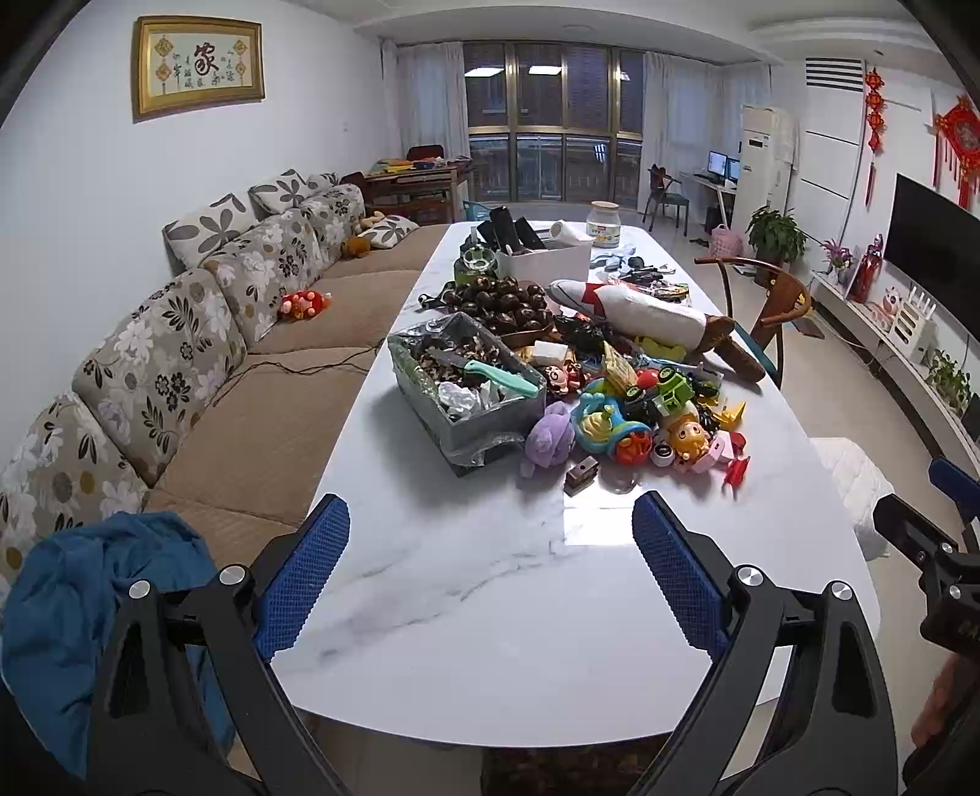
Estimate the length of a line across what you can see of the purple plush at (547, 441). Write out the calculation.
Real span ~ 5.5 cm
Edge pixels: (530, 431), (568, 454)
Span in the image = sqrt((568 - 530)**2 + (454 - 431)**2) = 44 px
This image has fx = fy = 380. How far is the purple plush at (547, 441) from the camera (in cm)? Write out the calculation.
Depth = focal length * real span / span in the image = 380 * 5.5 / 44 = 47.5 cm
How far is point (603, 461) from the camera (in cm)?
48.9
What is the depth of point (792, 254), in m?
2.378
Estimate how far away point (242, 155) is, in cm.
138.1
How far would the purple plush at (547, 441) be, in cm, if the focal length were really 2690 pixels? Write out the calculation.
Depth = focal length * real span / span in the image = 2690 * 5.5 / 44 = 336.2 cm
